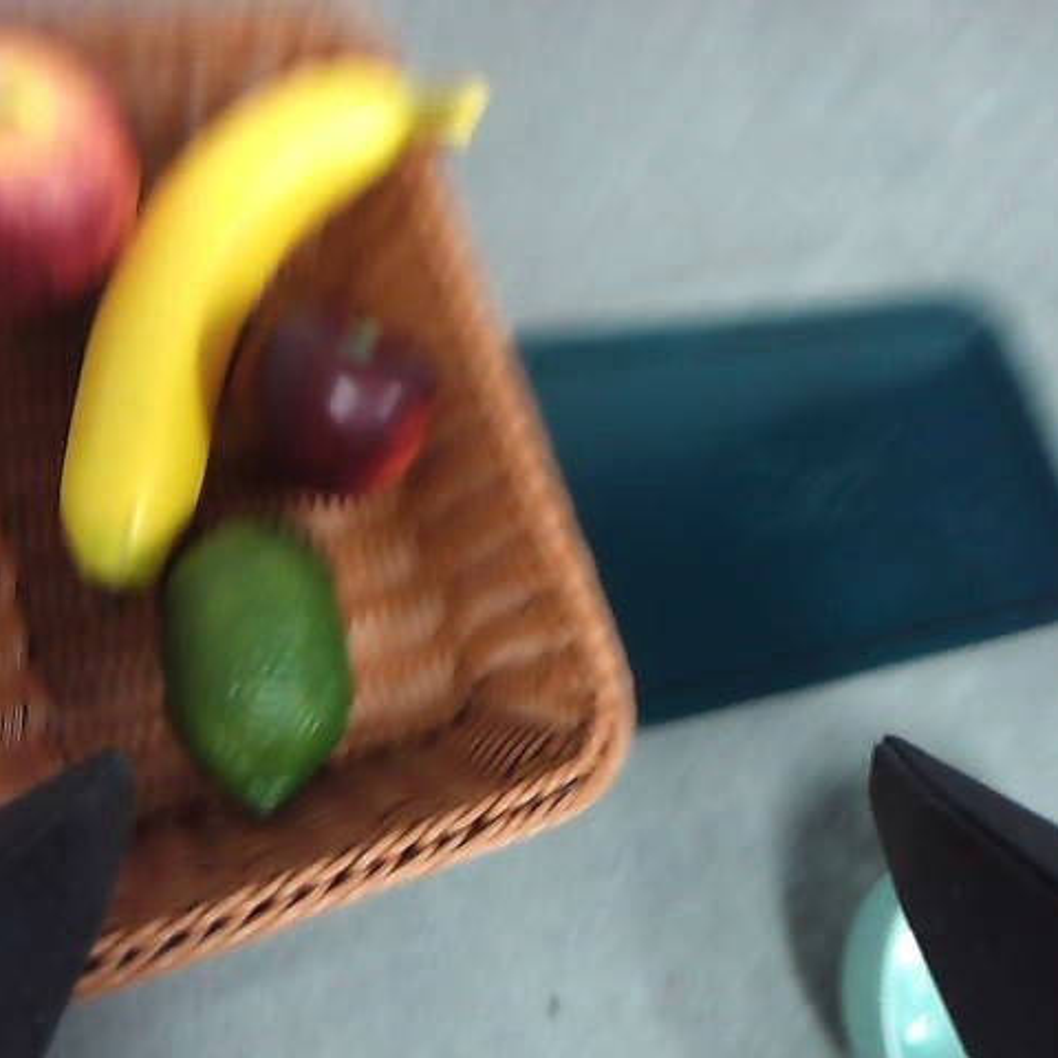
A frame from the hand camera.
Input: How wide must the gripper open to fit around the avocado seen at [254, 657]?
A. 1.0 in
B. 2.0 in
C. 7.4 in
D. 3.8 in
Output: B
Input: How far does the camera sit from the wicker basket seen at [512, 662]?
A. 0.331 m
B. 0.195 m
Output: A
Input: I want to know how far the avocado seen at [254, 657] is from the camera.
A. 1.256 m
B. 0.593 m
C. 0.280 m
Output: C
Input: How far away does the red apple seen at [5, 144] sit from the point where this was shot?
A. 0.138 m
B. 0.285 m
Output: B
